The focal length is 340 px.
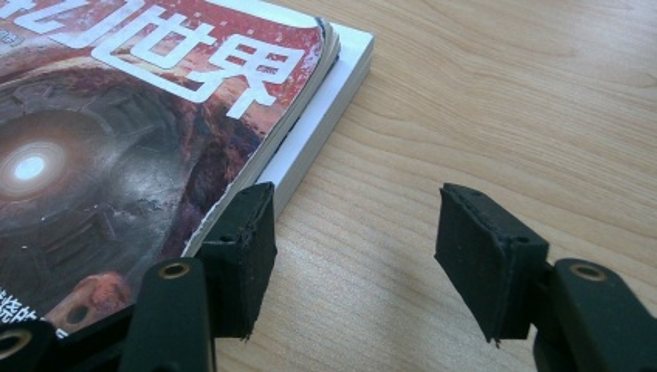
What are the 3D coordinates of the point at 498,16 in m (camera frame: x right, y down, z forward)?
(0.102, -0.101, 0.200)

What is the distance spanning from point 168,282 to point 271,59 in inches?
4.07

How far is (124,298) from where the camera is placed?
0.094m

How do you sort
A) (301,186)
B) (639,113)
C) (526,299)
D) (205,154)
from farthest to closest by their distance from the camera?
(639,113) → (301,186) → (205,154) → (526,299)

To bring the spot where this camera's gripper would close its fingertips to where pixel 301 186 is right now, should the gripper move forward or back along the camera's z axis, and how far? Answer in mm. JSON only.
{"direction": "forward", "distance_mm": 31}

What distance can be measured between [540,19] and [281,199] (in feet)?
0.629

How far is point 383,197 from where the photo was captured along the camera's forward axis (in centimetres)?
14.2

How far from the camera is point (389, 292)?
0.124 metres

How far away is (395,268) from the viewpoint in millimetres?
128

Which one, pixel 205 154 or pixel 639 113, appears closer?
pixel 205 154

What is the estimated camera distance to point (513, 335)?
7.3 centimetres

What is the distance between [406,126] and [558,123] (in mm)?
75

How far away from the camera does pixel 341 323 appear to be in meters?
0.118

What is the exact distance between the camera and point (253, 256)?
7.3cm

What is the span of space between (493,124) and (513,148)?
1.5cm

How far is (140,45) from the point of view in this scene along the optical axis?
0.142 metres

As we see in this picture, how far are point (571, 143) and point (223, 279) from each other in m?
0.167

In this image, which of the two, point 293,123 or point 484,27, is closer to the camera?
point 293,123

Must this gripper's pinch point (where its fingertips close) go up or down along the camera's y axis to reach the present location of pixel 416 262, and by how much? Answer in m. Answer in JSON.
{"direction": "down", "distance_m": 0.023}

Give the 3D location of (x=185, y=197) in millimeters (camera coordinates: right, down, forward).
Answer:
(-46, 4, 108)

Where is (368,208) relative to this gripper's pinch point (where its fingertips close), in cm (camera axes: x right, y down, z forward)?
(0.8, 0.3, 2.8)

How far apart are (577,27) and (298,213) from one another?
20.0 centimetres

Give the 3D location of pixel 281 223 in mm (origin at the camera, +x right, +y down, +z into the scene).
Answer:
(-19, 15, 136)

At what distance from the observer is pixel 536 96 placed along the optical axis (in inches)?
6.71

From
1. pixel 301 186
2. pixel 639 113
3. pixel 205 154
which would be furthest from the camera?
pixel 639 113

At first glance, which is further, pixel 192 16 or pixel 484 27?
pixel 484 27

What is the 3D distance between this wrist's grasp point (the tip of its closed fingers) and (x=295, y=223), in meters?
0.033
